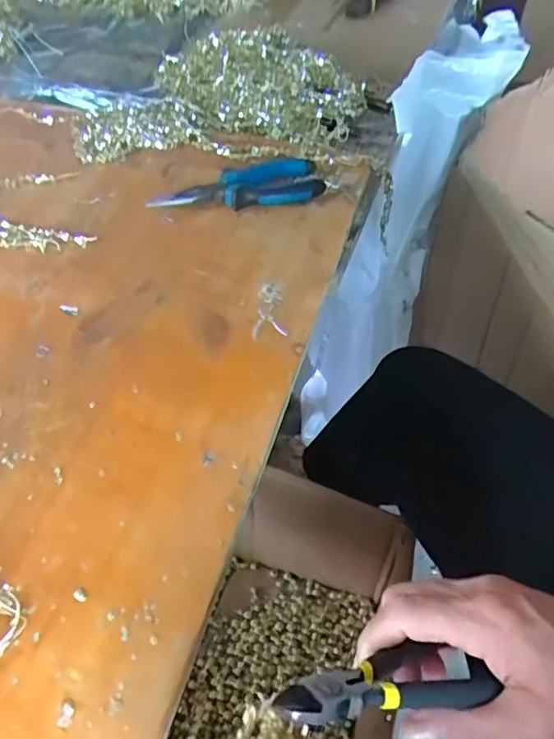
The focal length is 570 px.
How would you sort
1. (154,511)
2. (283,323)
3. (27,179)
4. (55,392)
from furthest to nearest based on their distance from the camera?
(27,179) → (283,323) → (55,392) → (154,511)

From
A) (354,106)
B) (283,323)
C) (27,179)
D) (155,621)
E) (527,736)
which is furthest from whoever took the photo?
(354,106)

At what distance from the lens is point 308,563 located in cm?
85.1

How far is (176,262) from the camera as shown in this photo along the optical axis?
460mm

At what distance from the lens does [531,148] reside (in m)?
0.88

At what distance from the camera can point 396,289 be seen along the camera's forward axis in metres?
0.78

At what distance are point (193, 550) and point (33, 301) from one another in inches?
9.36

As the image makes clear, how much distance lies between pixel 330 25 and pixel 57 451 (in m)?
0.67

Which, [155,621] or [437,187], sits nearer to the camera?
[155,621]

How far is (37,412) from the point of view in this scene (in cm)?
37.5

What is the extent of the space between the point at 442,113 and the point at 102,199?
0.37m

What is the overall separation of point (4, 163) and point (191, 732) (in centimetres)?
72.1

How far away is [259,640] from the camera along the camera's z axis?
31.90 inches

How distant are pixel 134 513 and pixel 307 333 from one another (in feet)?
0.58

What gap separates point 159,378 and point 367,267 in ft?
1.36

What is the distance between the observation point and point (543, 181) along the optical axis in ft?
3.18

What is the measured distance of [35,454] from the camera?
1.168ft

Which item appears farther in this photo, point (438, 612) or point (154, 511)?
point (154, 511)

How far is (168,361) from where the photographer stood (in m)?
0.40

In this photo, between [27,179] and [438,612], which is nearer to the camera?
[438,612]

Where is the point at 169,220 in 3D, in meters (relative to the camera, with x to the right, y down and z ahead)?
(-0.092, -0.127, 0.489)

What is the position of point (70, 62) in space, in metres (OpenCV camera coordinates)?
(-0.251, -0.372, 0.690)

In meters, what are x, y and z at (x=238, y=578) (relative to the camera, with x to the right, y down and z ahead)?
(-0.059, 0.322, 0.879)
